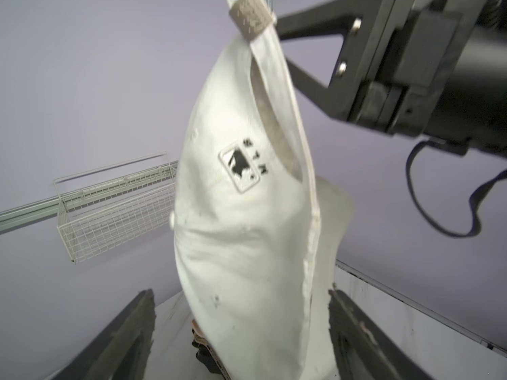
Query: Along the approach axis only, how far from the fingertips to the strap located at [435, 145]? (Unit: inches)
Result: 2.6 inches in the pointing direction.
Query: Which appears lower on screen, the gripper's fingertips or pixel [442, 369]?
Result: In the picture, pixel [442, 369] appears lower than the gripper's fingertips.
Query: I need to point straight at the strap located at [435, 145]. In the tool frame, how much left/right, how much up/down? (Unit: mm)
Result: You'd move 114 millimeters right and 41 millimeters up.
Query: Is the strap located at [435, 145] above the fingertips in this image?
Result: Yes.
